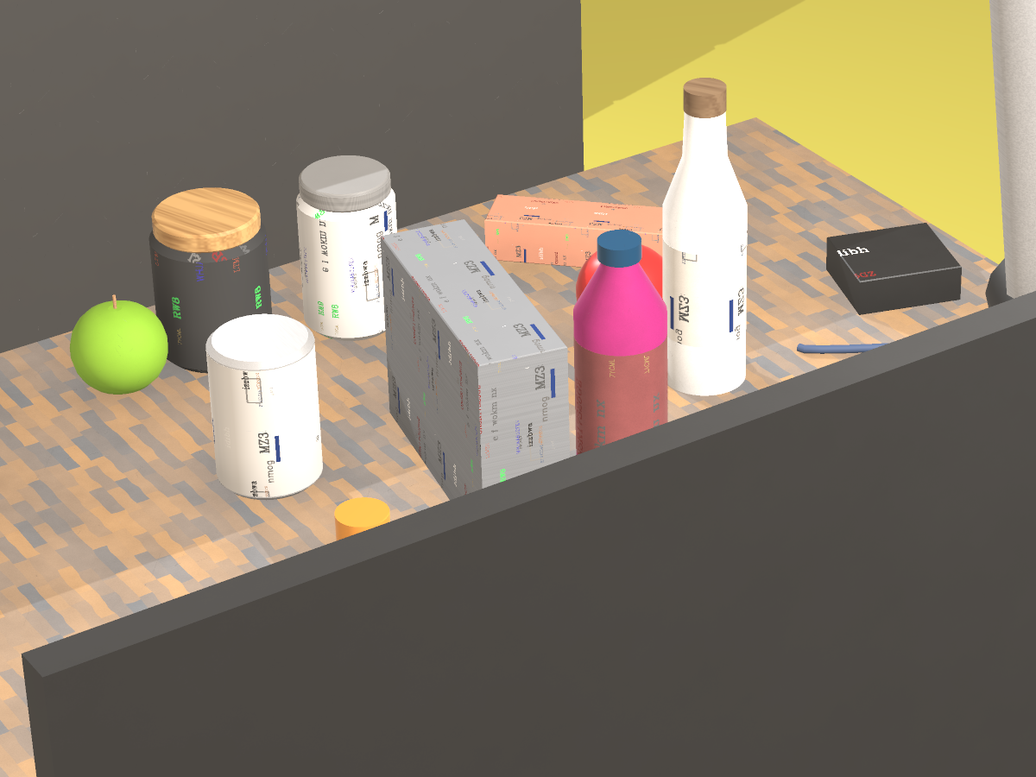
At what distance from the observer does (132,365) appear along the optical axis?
240.3 cm

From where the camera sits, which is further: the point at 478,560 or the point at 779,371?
the point at 779,371

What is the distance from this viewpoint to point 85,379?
241.8 cm

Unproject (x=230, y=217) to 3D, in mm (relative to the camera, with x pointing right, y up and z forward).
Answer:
(-208, 124, 2425)

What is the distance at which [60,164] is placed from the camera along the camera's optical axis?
110.10 inches

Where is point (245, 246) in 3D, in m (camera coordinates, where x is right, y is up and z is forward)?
(-0.197, 0.103, 2.421)

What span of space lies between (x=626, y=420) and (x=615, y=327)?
0.072m

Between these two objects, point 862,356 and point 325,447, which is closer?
point 862,356

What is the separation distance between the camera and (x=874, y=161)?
164.69 inches

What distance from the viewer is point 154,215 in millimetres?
2431

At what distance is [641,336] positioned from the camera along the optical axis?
2.251 metres

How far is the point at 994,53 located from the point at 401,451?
50.6 cm

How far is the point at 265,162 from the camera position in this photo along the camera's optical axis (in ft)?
9.545

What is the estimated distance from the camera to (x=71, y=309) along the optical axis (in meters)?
2.864

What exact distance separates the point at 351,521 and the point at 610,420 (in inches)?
7.88

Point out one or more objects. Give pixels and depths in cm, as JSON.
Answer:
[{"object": "box", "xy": [893, 268], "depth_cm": 251.1}]

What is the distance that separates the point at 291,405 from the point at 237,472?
6.5cm
